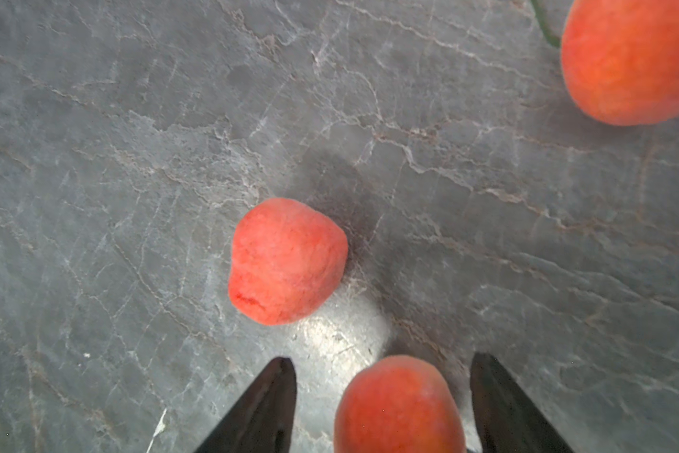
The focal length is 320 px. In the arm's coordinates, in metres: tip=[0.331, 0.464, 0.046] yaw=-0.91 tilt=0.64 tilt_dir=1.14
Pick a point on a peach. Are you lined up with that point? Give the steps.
Peach: pixel (399, 436)
Spot straight below the gripper: (386, 360)
Error right in the picture ≈ 0.007 m
Error up in the picture ≈ -0.013 m
Picture right, in the arm's axes = (cos(yaw), sin(yaw)) = (cos(-0.91), sin(-0.91)) = (0.614, -0.790)
Picture up, in the arm's axes = (-sin(yaw), cos(yaw)) = (0.790, 0.614)
Move = error right × picture right + error up × picture up = 0.007 × (0.614, -0.790) + (-0.013) × (0.790, 0.614) = (-0.006, -0.014) m
New position = tip + move = (0.331, 0.464) + (-0.006, -0.014) = (0.325, 0.450) m
Length of the move = √((-0.006)² + (-0.014)²) = 0.015 m
Lined up (within 0.02 m)? 0.015 < 0.02, so yes
